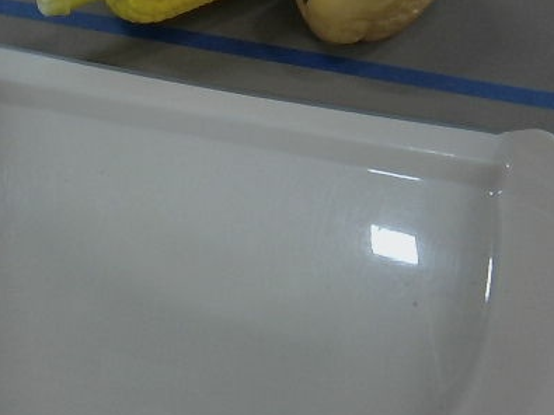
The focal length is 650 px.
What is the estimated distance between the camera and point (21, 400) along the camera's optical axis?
7.73 inches

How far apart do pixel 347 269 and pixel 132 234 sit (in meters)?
0.078

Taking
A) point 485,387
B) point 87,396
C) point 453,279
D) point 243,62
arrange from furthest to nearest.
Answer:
point 243,62, point 453,279, point 485,387, point 87,396

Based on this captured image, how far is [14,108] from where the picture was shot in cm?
25.1

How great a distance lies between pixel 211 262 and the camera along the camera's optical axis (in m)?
0.231

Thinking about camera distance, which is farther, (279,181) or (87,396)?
(279,181)

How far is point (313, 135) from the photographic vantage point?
0.267 metres

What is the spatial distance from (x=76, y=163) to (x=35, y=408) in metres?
0.091

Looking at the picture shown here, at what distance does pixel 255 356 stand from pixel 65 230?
0.263ft

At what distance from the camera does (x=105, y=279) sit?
221mm

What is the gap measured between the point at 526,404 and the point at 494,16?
0.194m

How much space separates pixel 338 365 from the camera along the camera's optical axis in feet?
0.721

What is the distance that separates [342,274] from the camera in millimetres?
237

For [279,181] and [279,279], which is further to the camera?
[279,181]

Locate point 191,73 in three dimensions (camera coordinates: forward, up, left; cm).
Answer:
(27.6, 5.7, 3.7)

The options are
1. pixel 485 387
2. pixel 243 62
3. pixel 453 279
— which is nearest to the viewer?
pixel 485 387

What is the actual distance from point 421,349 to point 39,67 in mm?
182

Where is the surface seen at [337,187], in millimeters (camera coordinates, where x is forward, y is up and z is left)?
(256, 8, -23)

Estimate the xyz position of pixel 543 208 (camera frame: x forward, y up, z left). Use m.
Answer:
(0.256, 0.000, -0.100)

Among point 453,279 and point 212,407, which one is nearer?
point 212,407

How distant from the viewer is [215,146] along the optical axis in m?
0.257

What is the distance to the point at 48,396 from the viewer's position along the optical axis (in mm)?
198

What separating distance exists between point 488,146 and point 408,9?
0.220ft
